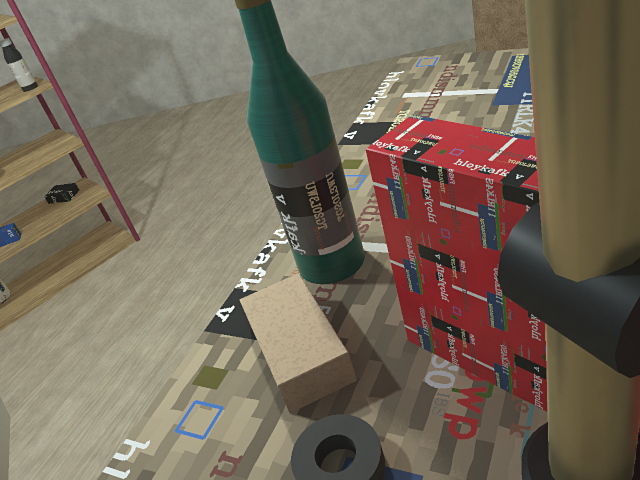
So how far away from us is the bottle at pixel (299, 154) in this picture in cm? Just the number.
53.8
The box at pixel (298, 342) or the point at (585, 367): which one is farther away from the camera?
box at pixel (298, 342)
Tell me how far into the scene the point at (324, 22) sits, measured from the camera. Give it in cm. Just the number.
269.0
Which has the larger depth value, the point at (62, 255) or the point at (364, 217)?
point at (62, 255)
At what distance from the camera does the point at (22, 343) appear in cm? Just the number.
172.1
